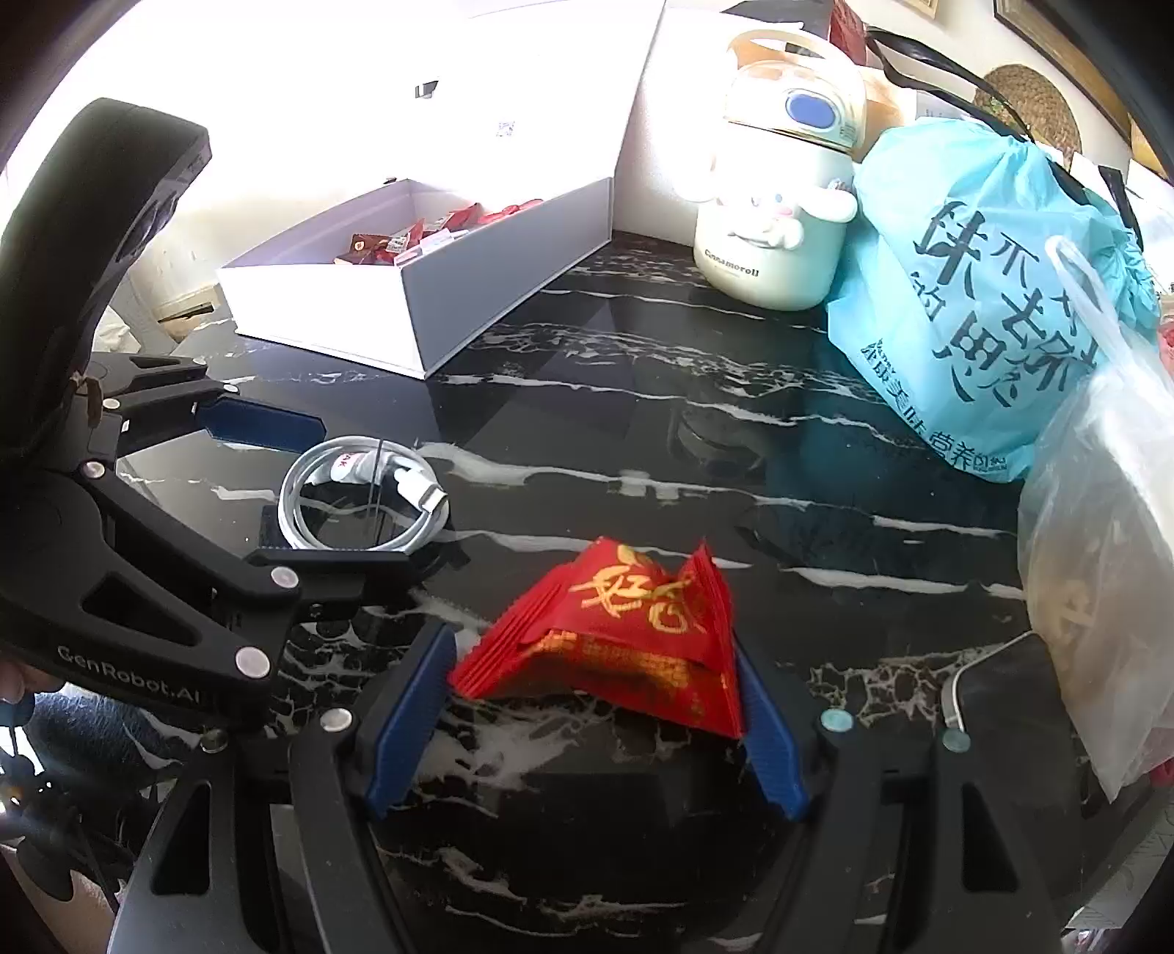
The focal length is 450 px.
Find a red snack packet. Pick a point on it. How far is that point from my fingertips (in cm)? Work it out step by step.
Where the fingertips would meet: pixel (588, 632), depth ≈ 12.9 cm
Red snack packet: pixel (617, 631), depth ≈ 9.2 cm
Forward = object depth − fingertip depth = 9.2 − 12.9 = -3.7 cm
Right of the fingertips ≈ 0.6 cm
Down from the fingertips ≈ -1.0 cm
Straight-line distance = √(forward² + right² + down²) = √((-3.7)² + 0.6² + (-1.0)²) = 3.9 cm
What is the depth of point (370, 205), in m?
0.32
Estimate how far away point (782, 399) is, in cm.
19.7
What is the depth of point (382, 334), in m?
0.19
